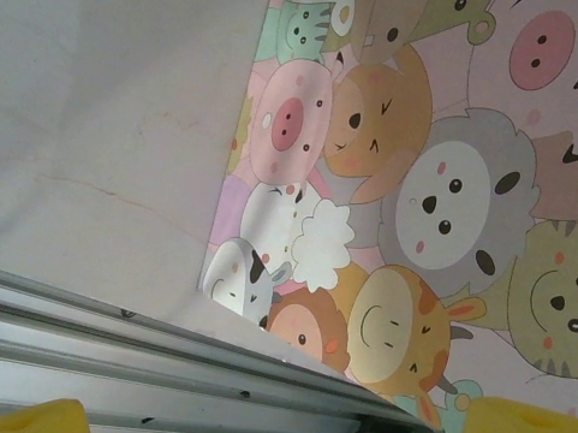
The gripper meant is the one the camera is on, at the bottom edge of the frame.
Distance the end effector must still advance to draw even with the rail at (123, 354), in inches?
6.0in more.
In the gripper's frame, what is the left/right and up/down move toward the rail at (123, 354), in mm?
Shift 87mm left and 105mm down.
